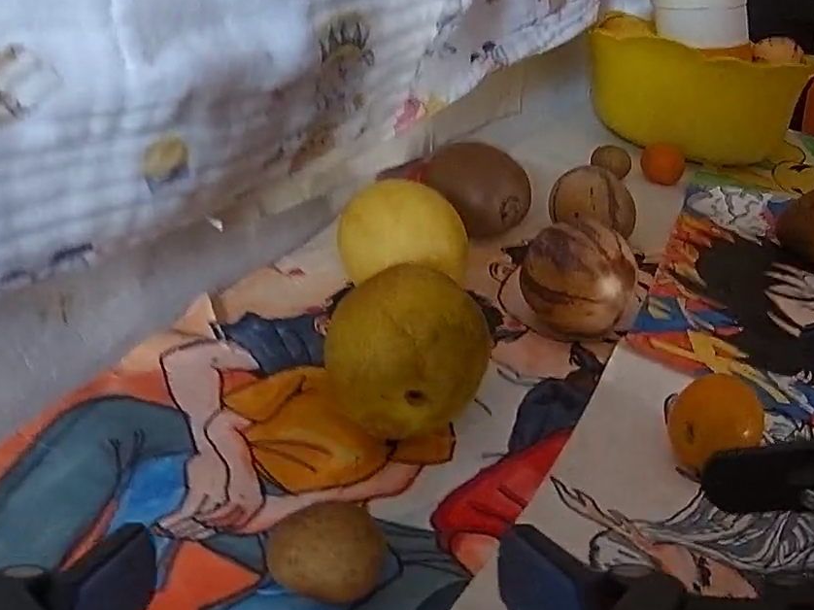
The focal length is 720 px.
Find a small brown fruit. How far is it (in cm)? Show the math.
Pixel: (326, 550)
Edges: (264, 554), (388, 554)
Span in pixels = 388 - 264 = 124 px
True span ~ 3.1 cm
Depth = focal length * true span / span in pixels = 720 * 3.1 / 124 = 18.0 cm
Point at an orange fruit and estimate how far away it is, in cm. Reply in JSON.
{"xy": [715, 422], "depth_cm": 20.8}
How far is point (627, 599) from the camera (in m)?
0.09
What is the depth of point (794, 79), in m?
0.43
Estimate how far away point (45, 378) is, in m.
0.25
